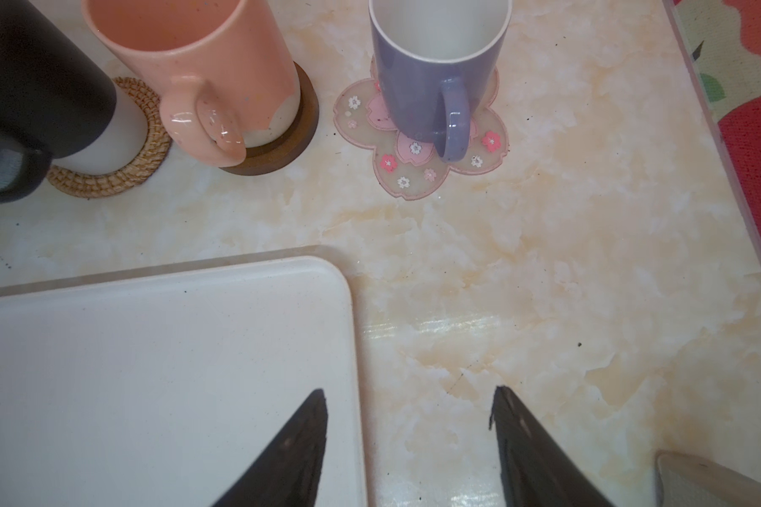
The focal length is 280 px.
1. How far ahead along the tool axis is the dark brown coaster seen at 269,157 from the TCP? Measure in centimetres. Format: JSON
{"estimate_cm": 17.5}
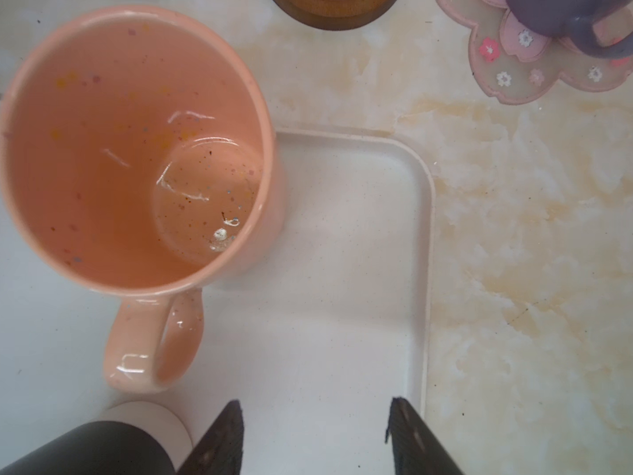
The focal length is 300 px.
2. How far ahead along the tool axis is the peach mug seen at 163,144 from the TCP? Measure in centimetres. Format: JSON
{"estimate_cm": 11.2}
